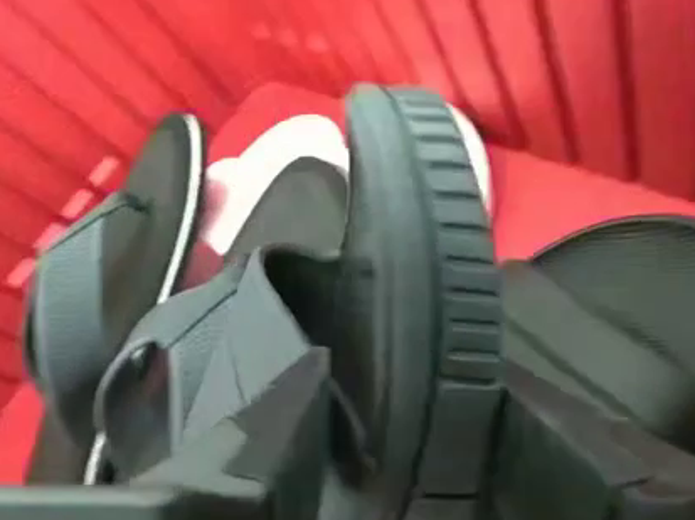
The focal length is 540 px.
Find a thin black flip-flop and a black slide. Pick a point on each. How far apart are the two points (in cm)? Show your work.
Thin black flip-flop: pixel (106, 270), depth ≈ 27.6 cm
Black slide: pixel (653, 303), depth ≈ 20.0 cm
Offset in the image plane ≈ 23.7 cm
Depth offset = 27.6 - 20.0 = 7.6 cm
Total distance = √(offset in the image plane² + depth offset²) = √(23.7² + 7.6²) = 24.9 cm
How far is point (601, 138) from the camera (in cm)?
25.3
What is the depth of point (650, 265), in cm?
20.8
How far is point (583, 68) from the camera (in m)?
0.225
